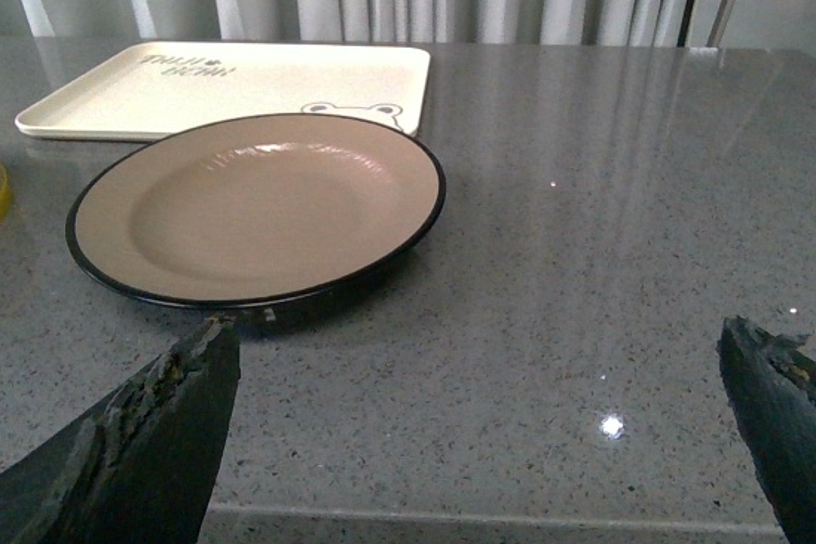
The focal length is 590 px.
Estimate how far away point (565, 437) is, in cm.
26.4
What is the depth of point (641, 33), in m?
0.80
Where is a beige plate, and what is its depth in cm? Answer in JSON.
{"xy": [248, 211], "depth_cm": 39.6}
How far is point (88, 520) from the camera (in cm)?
6.3
